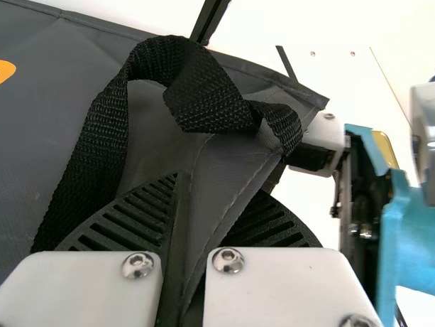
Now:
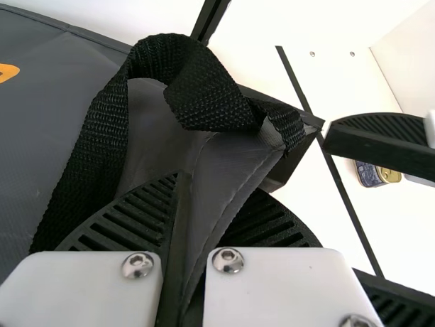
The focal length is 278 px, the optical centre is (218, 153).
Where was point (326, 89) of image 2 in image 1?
[326, 89]
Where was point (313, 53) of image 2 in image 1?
[313, 53]
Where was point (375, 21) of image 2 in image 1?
[375, 21]
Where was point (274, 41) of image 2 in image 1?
[275, 41]
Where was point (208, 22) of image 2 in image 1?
[208, 22]
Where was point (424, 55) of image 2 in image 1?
[424, 54]
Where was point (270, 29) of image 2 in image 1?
[270, 28]
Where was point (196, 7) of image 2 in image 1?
[196, 7]
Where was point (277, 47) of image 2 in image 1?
[277, 46]
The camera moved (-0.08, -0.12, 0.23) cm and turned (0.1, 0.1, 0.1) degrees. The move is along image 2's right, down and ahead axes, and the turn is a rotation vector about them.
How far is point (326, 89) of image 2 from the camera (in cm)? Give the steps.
Match in image 1: (326, 89)
Lens distortion: small
Without the rotation = (326, 89) rotated by (-0.1, -0.1, -0.1) degrees = (325, 89)
Disparity in x = 325 - 326 = -1 px, too small to triangulate
Estimated depth: about 57.2 cm
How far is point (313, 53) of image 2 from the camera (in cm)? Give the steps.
Match in image 1: (313, 53)
Lens distortion: small
Without the rotation = (313, 53) rotated by (-0.1, -0.1, -0.1) degrees = (312, 53)
Disparity in x = 312 - 313 = -1 px, too small to triangulate
Estimated depth: about 59.7 cm
